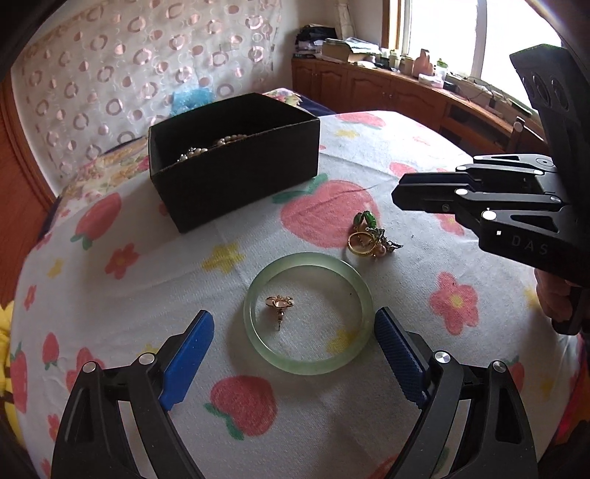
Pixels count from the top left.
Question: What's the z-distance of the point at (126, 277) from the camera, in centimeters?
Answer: Roughly 13.6 cm from the viewpoint.

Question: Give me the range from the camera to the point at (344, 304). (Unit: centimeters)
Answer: Estimated at 12.5 cm.

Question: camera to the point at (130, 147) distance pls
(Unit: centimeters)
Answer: I'd say 90.4 cm.

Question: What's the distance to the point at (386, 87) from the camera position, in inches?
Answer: The point at (386, 87) sits about 41.8 in away.

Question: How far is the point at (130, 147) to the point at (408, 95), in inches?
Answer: The distance is about 63.0 in.

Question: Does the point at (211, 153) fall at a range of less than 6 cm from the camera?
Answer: No.

